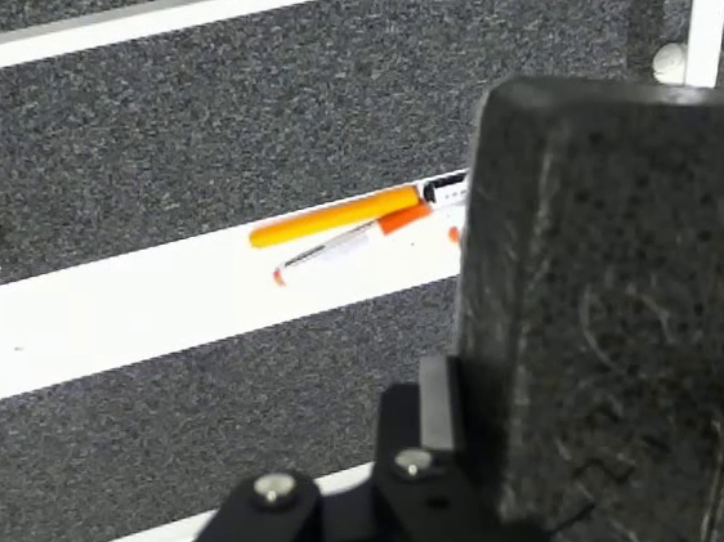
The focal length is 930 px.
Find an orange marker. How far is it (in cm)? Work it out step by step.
Position in the image: (402, 197)
Edges: (250, 240), (418, 193)
Size in the image = √((418 - 250)² + (240 - 193)²) = 174 px
Real size ≈ 13.5 cm
Distance = focal length × real size / size in the image = 930 × 13.5 / 174 = 72.2 cm
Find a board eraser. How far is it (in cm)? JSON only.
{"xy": [642, 191], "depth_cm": 14.0}
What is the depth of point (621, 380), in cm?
15.0
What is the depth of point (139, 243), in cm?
151.6
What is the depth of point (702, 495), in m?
0.160
